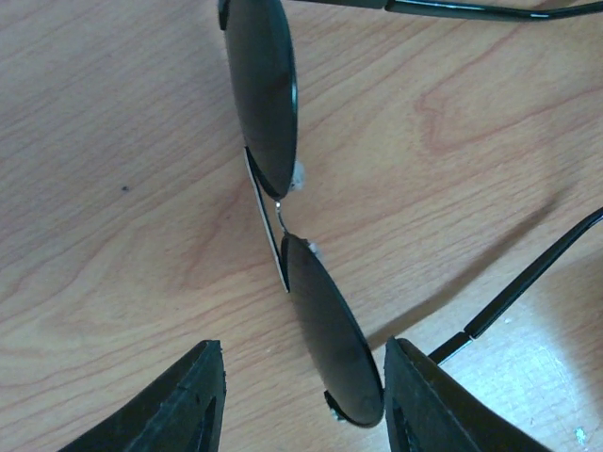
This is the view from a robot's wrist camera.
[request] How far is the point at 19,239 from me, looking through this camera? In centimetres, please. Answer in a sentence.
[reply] The point at 19,239 has a depth from the camera of 14.0 centimetres.
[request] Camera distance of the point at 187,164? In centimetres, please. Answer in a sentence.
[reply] The point at 187,164 lies at roughly 13.8 centimetres from the camera.
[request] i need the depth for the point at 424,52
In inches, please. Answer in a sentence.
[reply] The z-distance from the camera to the point at 424,52 is 5.3 inches.
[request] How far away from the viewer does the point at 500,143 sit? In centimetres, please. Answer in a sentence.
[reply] The camera sees the point at 500,143 at a depth of 13.9 centimetres.
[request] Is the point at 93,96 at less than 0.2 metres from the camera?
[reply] Yes.
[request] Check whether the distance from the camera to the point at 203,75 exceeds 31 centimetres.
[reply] No.
